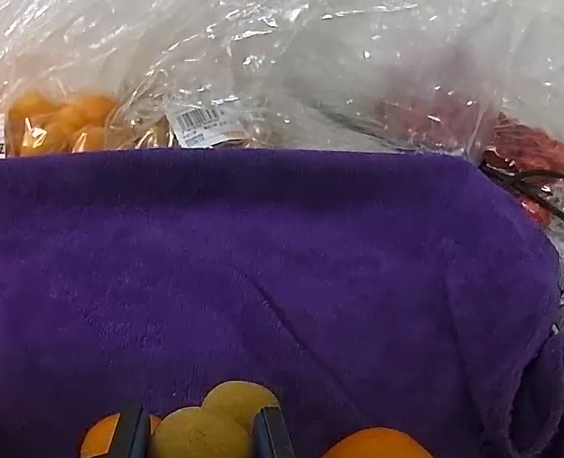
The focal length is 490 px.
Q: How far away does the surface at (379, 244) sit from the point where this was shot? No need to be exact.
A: 9 inches
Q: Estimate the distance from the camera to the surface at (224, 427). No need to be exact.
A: 4 inches
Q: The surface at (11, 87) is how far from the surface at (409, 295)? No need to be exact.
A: 11 inches
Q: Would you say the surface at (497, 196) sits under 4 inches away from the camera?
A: no
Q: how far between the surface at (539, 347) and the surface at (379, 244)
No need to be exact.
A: 4 inches
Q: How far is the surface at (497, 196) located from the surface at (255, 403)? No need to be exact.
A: 6 inches
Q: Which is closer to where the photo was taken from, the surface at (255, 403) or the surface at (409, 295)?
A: the surface at (255, 403)
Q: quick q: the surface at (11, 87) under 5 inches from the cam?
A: no
